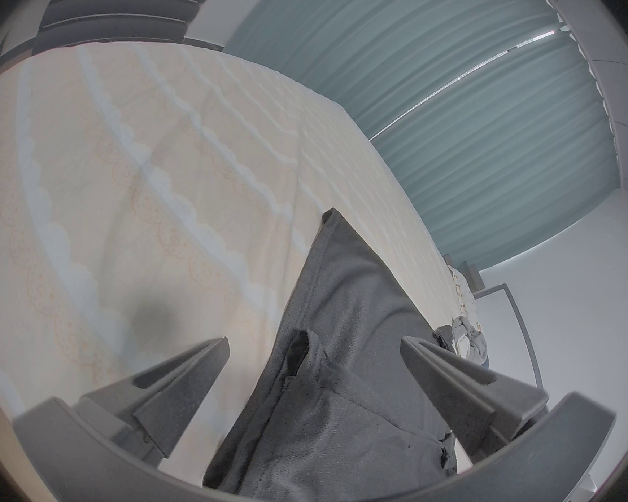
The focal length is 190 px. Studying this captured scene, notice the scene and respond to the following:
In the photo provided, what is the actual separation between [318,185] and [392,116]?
141.5 cm

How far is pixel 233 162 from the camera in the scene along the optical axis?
0.534 feet

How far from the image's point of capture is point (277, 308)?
13.5 cm

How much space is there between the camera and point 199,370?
6.4 centimetres

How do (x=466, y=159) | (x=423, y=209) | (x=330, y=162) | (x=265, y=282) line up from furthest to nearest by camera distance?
(x=423, y=209) → (x=466, y=159) → (x=330, y=162) → (x=265, y=282)

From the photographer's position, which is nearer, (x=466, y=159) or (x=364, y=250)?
(x=364, y=250)

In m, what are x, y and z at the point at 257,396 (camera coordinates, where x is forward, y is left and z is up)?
(0.094, 0.035, -0.090)

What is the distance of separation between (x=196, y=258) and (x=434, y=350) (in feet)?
0.459

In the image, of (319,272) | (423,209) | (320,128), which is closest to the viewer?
(319,272)

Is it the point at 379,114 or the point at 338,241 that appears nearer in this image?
the point at 338,241

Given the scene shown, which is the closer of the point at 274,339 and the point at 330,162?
the point at 274,339

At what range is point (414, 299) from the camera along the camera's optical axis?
0.375 meters

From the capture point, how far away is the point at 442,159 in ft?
3.931

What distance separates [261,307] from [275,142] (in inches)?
8.58

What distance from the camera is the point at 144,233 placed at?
87 mm

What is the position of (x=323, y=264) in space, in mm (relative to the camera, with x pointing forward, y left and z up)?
(190, -9, -14)

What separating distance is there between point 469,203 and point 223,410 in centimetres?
191.8

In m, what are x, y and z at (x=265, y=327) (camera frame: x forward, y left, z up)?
(0.121, 0.033, -0.052)

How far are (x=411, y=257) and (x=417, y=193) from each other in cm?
123.3

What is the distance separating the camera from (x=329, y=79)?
1.138 metres

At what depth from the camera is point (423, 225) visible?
112.8cm

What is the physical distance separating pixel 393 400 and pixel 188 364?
238 millimetres

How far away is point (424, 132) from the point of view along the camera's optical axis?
1137mm
